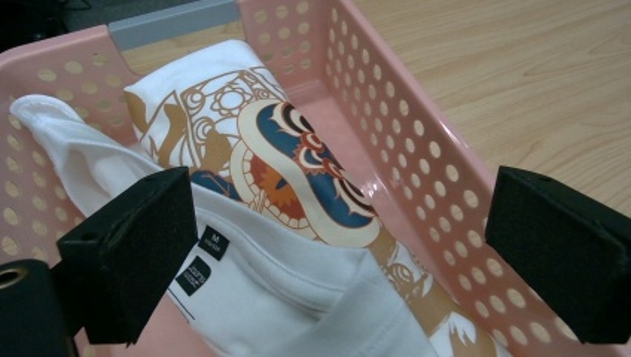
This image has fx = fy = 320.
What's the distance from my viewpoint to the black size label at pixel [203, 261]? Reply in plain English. The black size label at pixel [203, 261] lies at roughly 17.4 centimetres from the camera.
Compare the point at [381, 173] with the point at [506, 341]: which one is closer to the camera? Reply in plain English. Checking the point at [381, 173] against the point at [506, 341], the one with less depth is the point at [506, 341].
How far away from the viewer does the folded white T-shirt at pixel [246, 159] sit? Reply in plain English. The camera is separated from the folded white T-shirt at pixel [246, 159] by 16.8 centimetres.
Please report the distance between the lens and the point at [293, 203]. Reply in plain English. From where the picture was taken, the point at [293, 203] is about 16.0 centimetres away.
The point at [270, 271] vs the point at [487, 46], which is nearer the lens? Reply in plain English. Measured from the camera, the closer of the point at [270, 271] and the point at [487, 46] is the point at [270, 271].
